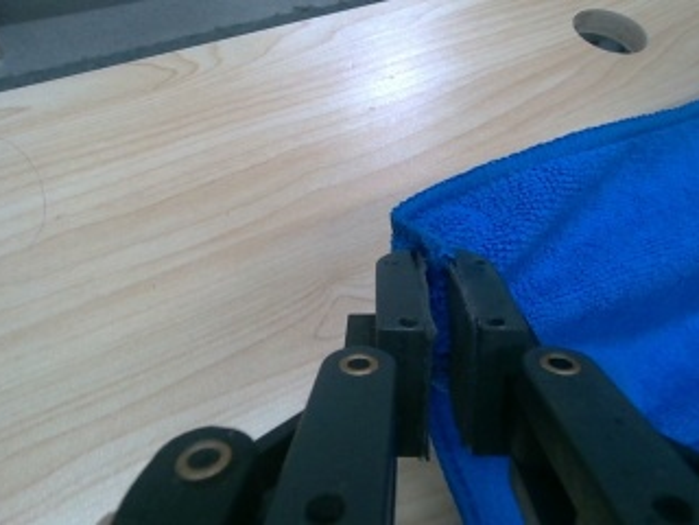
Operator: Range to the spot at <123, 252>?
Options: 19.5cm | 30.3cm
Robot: 19.5cm
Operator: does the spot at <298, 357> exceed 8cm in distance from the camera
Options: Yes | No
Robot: Yes
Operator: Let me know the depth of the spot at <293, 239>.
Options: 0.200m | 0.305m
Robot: 0.200m
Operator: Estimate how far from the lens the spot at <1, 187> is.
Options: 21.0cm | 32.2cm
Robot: 21.0cm
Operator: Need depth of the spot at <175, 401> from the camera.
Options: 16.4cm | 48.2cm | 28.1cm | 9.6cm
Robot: 16.4cm
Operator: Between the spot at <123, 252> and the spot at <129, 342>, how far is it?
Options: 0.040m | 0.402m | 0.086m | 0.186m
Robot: 0.040m
